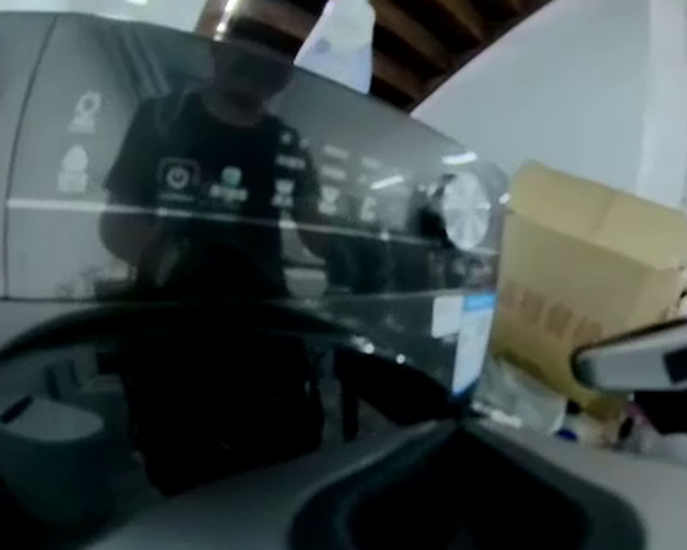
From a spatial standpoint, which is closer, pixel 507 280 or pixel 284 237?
pixel 284 237

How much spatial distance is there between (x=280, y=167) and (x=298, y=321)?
8.9 centimetres

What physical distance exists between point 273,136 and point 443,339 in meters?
0.209

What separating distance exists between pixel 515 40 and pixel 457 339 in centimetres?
193.0

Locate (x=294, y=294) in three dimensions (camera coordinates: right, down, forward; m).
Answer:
(-0.029, 0.011, 0.181)

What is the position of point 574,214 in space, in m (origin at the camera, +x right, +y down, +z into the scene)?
(0.572, -0.165, 0.581)

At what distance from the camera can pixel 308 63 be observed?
0.236m

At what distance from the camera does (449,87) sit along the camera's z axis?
1.647 m

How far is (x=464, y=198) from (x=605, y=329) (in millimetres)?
603

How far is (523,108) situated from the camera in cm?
125.5

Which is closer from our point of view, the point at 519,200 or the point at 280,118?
the point at 280,118

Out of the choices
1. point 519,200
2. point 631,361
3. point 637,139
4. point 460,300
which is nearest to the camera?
point 631,361

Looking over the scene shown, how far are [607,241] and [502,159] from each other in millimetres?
1096

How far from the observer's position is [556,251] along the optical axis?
594mm

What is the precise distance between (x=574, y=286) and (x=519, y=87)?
1350mm

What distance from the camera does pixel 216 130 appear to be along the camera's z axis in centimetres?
14.6

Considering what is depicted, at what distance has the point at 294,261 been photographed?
177 millimetres

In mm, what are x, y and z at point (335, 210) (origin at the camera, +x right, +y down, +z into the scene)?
(-6, -39, 183)

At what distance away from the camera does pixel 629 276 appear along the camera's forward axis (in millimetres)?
442

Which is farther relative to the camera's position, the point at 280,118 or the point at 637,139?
the point at 637,139

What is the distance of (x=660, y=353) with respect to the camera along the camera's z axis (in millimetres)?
87

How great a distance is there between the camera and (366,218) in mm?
194

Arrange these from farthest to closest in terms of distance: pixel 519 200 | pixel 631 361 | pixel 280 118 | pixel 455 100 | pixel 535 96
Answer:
1. pixel 455 100
2. pixel 535 96
3. pixel 519 200
4. pixel 280 118
5. pixel 631 361
